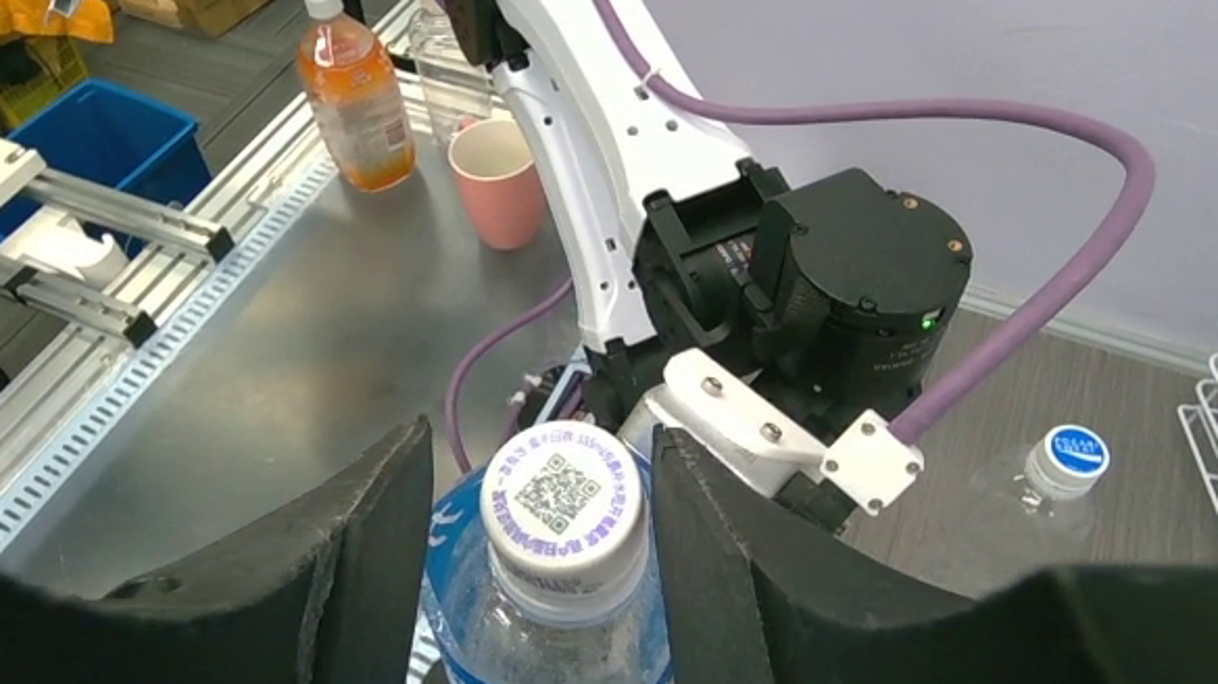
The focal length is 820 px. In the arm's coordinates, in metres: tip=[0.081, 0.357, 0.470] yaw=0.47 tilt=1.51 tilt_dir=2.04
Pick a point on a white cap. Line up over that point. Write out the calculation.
White cap: pixel (564, 497)
Where the gripper would land: (538, 441)
Error right in the picture ≈ 0.005 m
Error up in the picture ≈ -0.012 m
Picture right, in the arm's axes = (cos(yaw), sin(yaw)) = (cos(0.47), sin(0.47)) = (0.892, 0.453)
Picture up, in the arm's axes = (-sin(yaw), cos(yaw)) = (-0.453, 0.892)
Move = error right * picture right + error up * picture up = 0.005 * (0.892, 0.453) + (-0.012) * (-0.453, 0.892) = (0.010, -0.008) m
Target = tip + move = (0.081, 0.357) + (0.010, -0.008) = (0.091, 0.349) m
Length of the move = sqrt(0.010^2 + (-0.008)^2) = 0.013 m
Lined up before the move (within 0.02 m)? 0.013 < 0.02, so yes
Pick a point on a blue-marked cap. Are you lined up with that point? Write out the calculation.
Blue-marked cap: pixel (1075, 451)
Where the gripper would land: (538, 441)
Error right in the picture ≈ 0.250 m
Error up in the picture ≈ 0.122 m
Picture right, in the arm's axes = (cos(yaw), sin(yaw)) = (cos(0.47), sin(0.47)) = (0.892, 0.453)
Picture up, in the arm's axes = (-sin(yaw), cos(yaw)) = (-0.453, 0.892)
Move = error right * picture right + error up * picture up = 0.250 * (0.892, 0.453) + 0.122 * (-0.453, 0.892) = (0.168, 0.222) m
Target = tip + move = (0.081, 0.357) + (0.168, 0.222) = (0.249, 0.579) m
Length of the move = sqrt(0.168^2 + 0.222^2) = 0.278 m
Lined up (within 0.02 m)? 0.278 >= 0.02, so no
